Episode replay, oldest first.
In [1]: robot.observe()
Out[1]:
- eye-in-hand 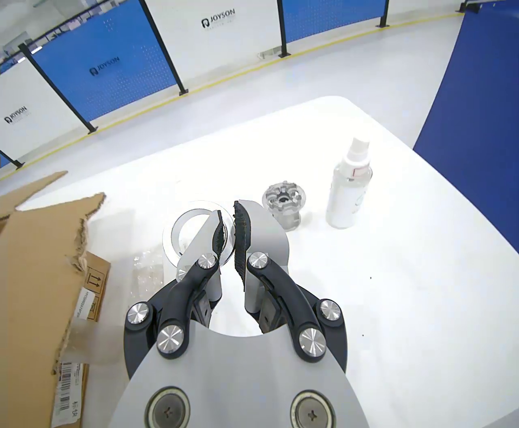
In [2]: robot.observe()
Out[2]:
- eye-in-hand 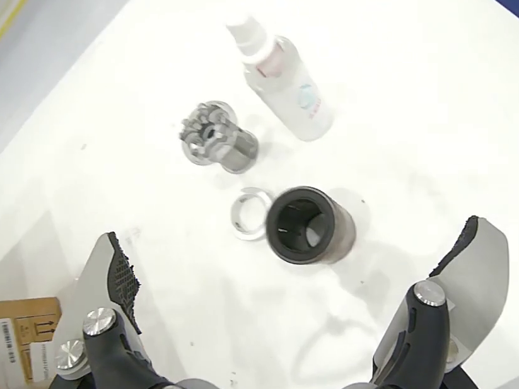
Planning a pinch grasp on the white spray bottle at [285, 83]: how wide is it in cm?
3.8 cm

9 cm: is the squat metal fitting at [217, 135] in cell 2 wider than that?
No

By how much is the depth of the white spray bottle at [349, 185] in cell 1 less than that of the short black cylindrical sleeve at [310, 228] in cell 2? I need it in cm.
5.0 cm

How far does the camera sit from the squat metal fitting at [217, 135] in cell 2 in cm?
24.4 cm

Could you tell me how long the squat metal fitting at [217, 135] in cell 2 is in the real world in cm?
7.0 cm

